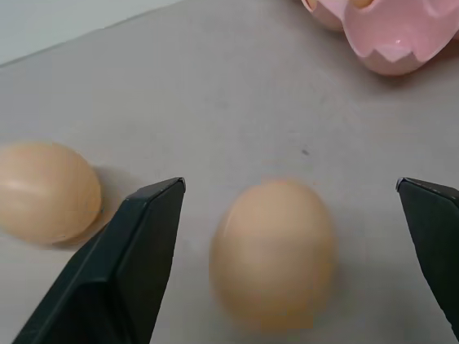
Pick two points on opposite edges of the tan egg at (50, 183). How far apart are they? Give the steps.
Physical size ≈ 4.2 cm
Endpoints: (50, 143), (50, 243)
Size in pixels = 243 − 143 = 100 px
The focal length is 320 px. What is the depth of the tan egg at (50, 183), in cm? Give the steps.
Depth = focal length × physical size ÷ size in pixels = 320 × 4.2 ÷ 100 = 13.4 cm
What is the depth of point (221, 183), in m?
0.158
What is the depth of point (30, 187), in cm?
12.8
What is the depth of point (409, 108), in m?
0.172
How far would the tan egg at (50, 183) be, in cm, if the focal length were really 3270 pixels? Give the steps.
Depth = focal length × physical size ÷ size in pixels = 3270 × 4.2 ÷ 100 = 137.3 cm
